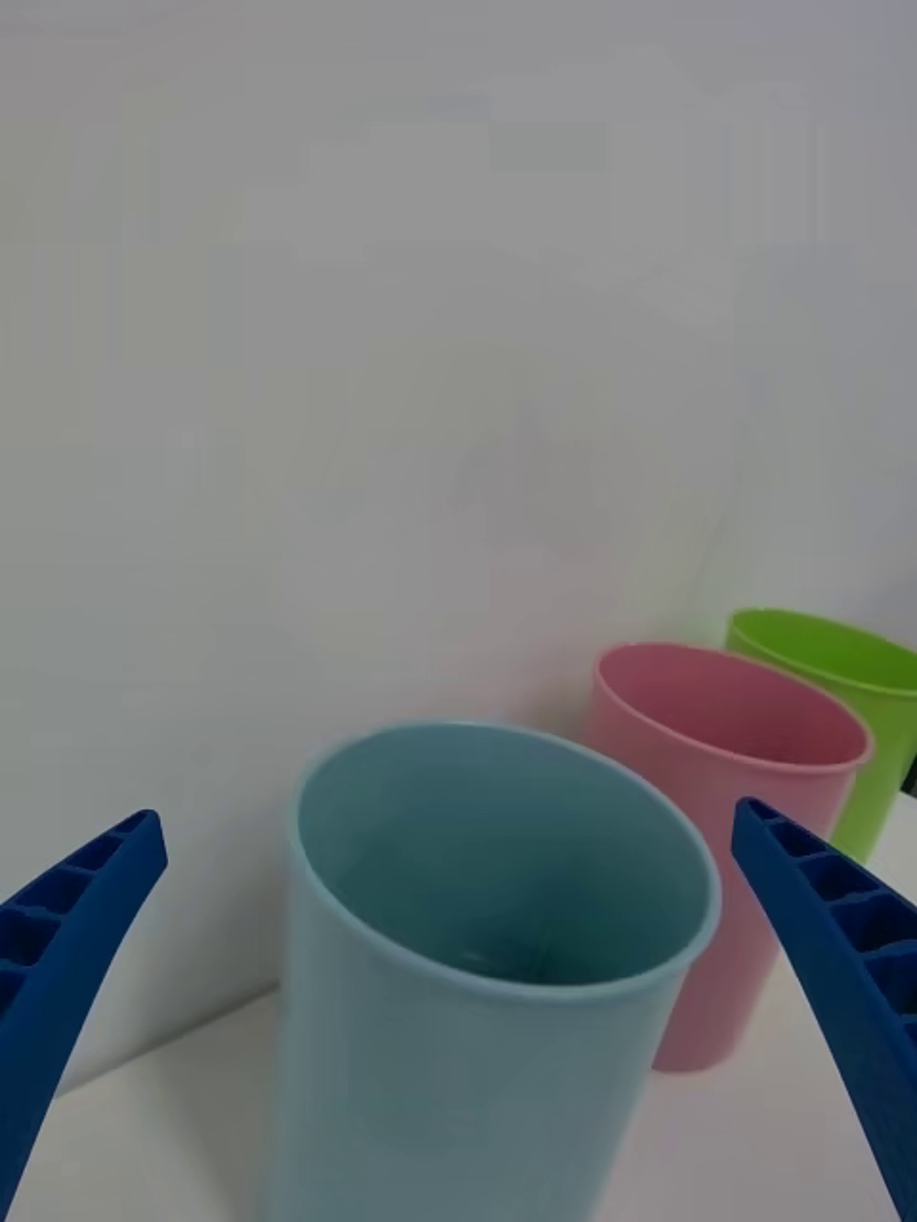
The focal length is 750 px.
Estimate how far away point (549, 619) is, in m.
0.508
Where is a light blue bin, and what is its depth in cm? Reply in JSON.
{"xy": [574, 898], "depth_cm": 36.6}
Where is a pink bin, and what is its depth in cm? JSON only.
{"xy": [707, 766], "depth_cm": 38.9}
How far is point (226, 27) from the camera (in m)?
0.281
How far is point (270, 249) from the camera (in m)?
0.315
